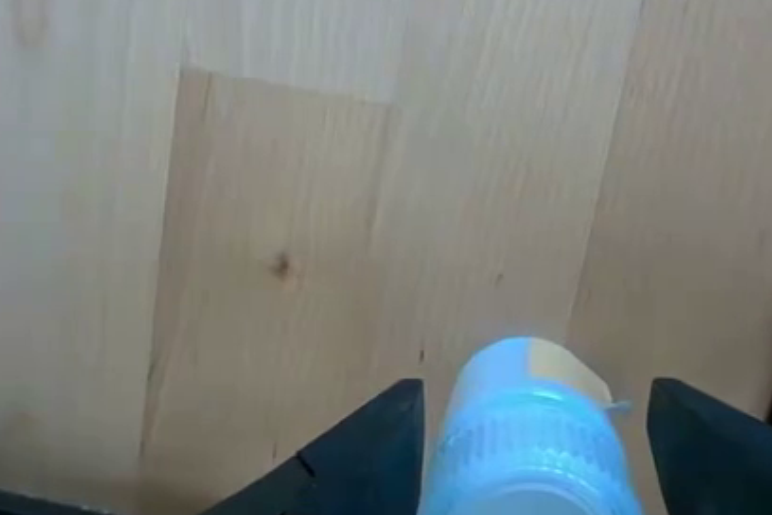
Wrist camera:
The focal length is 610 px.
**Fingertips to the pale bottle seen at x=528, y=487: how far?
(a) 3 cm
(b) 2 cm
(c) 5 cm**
a

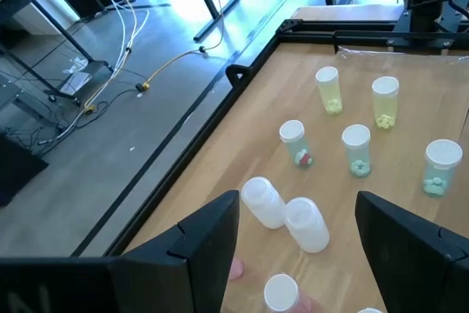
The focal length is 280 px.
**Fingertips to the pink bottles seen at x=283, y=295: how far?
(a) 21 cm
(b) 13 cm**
b

